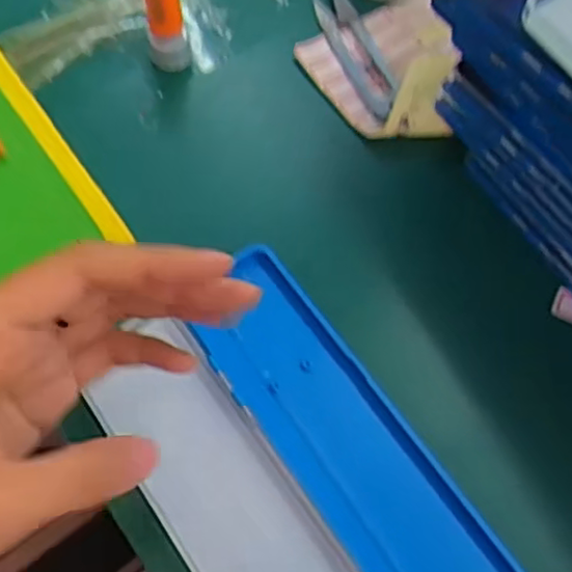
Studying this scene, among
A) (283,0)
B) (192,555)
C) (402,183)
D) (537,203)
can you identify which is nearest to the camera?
(192,555)

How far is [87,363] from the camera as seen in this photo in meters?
0.271

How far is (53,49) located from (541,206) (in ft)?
0.909

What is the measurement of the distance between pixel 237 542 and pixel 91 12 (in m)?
0.303

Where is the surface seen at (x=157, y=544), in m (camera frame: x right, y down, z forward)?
(-0.053, 0.106, 0.288)

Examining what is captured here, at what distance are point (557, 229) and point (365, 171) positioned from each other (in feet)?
0.344

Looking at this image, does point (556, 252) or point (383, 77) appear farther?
point (383, 77)

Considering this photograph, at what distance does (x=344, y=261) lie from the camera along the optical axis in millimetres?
383

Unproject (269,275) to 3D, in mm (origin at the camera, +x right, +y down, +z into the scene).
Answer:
(-8, -5, 335)

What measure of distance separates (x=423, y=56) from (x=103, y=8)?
0.188 meters

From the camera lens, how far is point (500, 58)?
28.9cm

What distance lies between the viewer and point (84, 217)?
1.073ft

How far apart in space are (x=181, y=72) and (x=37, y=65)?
0.079 m

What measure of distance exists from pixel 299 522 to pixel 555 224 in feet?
0.593

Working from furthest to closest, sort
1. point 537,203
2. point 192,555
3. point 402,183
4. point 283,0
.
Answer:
point 283,0
point 402,183
point 537,203
point 192,555

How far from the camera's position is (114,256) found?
0.217 metres

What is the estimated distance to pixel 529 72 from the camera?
27.3 centimetres

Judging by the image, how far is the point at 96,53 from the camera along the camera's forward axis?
39.3 centimetres

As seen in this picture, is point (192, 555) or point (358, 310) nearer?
point (192, 555)

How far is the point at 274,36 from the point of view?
404 mm

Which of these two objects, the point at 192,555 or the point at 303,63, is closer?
the point at 192,555

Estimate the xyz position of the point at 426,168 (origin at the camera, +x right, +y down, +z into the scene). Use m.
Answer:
(0.075, -0.063, 0.367)

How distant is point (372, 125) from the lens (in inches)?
14.69
